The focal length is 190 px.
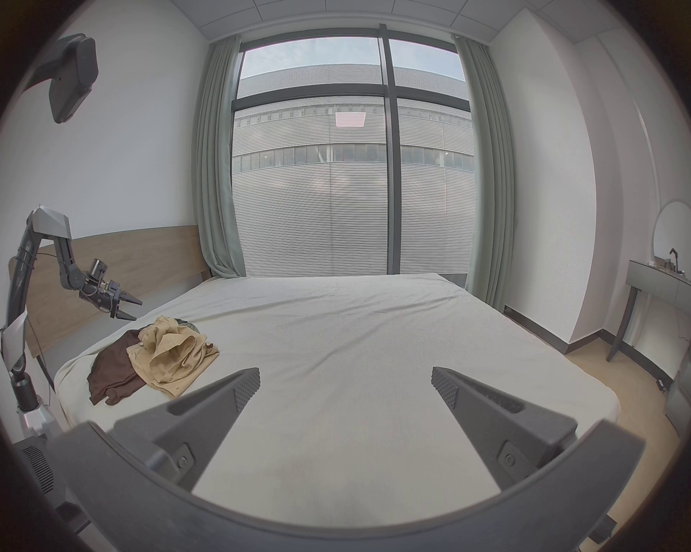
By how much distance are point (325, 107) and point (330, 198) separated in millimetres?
847

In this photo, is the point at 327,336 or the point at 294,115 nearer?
the point at 327,336

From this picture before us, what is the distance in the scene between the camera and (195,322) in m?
0.704

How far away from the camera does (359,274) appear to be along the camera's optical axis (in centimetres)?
165.0

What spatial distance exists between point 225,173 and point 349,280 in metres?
1.314

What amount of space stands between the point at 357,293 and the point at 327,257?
0.635m

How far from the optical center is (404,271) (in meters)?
1.513

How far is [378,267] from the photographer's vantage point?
5.383 ft

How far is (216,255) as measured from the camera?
135.4cm

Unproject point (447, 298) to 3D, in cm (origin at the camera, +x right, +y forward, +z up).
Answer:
(56.7, 95.1, -12.4)

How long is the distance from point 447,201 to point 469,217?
0.255 meters

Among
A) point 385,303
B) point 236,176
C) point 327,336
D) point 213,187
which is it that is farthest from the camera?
point 236,176

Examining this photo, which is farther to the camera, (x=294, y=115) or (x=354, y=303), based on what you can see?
(x=294, y=115)

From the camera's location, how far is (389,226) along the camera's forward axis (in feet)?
4.899

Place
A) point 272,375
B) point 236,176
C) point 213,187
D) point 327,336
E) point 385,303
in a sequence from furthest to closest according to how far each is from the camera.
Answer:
point 236,176 > point 213,187 > point 385,303 > point 327,336 > point 272,375

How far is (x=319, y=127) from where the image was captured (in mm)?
1308

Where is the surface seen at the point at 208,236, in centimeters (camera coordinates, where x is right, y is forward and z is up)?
(-109.7, 127.5, 32.2)

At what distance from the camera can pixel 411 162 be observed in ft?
4.300

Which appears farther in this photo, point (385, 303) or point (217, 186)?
point (217, 186)

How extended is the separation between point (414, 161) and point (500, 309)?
1512 mm

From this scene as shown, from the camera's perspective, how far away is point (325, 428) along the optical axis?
0.316 metres

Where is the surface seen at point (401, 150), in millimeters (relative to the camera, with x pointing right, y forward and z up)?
(455, 1289, 1010)

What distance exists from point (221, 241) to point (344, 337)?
133.2cm
